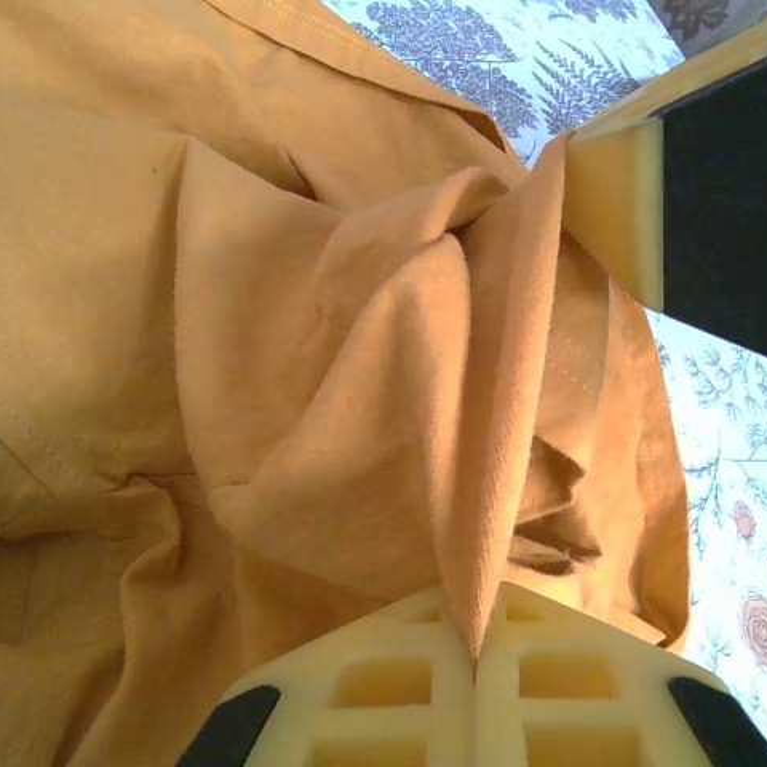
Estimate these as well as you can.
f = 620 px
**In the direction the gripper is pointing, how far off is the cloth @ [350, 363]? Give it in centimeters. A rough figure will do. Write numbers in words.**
Two centimetres

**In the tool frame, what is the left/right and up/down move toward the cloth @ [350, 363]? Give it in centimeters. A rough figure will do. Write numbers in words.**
Two centimetres left and three centimetres up

